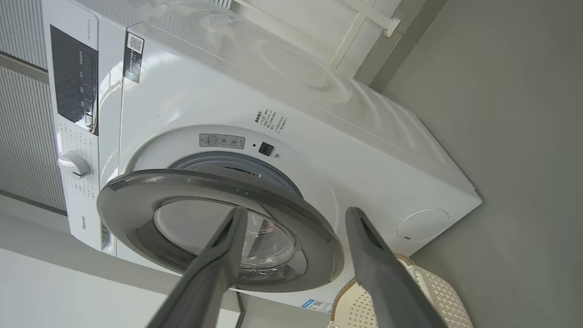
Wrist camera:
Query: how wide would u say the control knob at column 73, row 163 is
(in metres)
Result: 0.049
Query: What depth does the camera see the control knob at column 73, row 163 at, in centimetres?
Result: 46.1
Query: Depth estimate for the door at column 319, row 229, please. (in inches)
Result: 16.0
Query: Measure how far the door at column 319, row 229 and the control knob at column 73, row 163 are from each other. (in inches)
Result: 18.6
